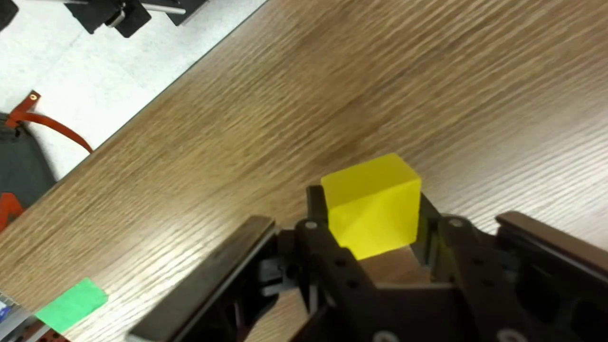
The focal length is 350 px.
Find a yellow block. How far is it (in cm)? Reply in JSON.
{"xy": [375, 218], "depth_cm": 14.3}
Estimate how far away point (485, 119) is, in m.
0.184
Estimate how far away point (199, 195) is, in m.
0.207
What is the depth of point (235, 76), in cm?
17.7
